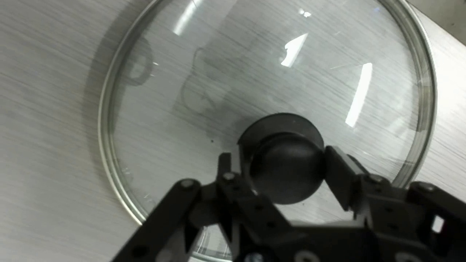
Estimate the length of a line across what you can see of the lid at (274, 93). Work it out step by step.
Physical size ≈ 25.3 cm
Edge pixels: (99, 118), (433, 72)
Size in the image = sqrt((433 - 99)^2 + (118 - 72)^2) = 337 px
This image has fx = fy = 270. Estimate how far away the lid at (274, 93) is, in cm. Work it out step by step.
Distance from the camera = focal length * physical size / size in the image = 270 * 25.3 / 337 = 20.3 cm
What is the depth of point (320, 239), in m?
0.090
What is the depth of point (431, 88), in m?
0.208
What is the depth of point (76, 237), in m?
0.231
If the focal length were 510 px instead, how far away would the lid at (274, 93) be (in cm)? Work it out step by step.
Distance from the camera = focal length * physical size / size in the image = 510 * 25.3 / 337 = 38.3 cm
